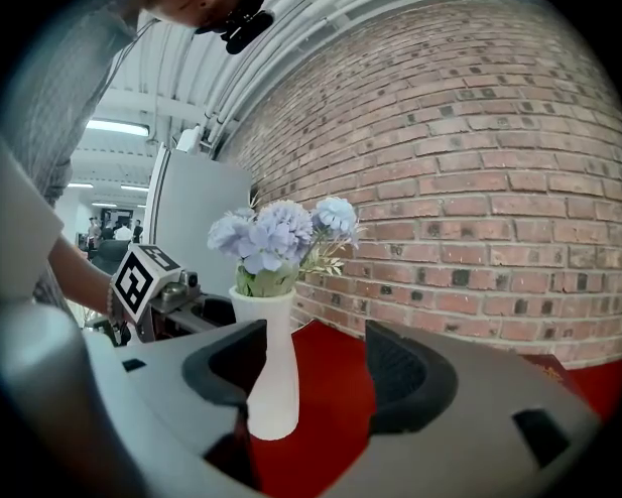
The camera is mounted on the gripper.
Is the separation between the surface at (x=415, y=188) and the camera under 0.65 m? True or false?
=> true
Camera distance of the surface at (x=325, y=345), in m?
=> I'd estimate 0.424 m.
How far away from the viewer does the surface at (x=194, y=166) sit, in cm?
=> The camera is 61.9 cm from the surface at (x=194, y=166).
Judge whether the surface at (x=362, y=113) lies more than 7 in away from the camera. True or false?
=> true
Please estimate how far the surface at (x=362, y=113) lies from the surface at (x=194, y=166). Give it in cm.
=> approx 81.7 cm
